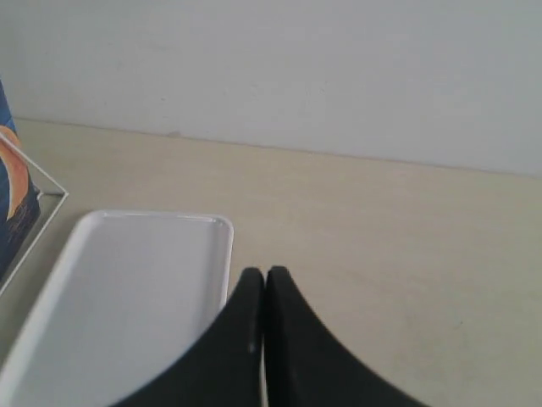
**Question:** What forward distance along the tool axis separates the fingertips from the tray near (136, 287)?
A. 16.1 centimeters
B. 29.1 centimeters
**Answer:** B

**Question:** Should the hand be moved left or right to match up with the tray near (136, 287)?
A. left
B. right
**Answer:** A

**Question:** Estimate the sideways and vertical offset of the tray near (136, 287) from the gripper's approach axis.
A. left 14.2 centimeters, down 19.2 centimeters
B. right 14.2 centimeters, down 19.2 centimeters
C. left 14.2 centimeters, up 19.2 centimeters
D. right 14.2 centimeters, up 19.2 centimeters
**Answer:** A

